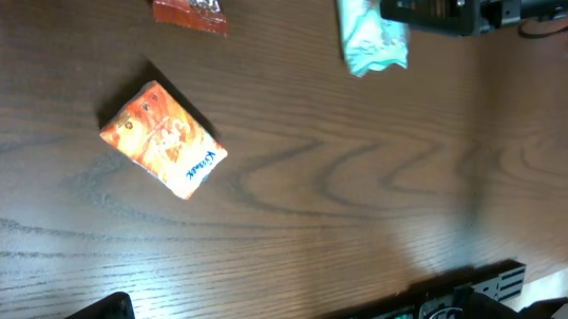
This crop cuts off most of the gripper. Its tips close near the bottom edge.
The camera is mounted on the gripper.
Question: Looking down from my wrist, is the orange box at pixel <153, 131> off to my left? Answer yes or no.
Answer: yes

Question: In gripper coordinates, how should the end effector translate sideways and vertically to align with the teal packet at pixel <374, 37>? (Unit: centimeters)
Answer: 8 centimeters to the right, 6 centimeters up

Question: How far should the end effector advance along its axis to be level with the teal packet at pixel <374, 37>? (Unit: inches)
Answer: 12 inches

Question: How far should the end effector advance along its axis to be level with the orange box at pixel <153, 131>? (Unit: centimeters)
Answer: 16 centimeters

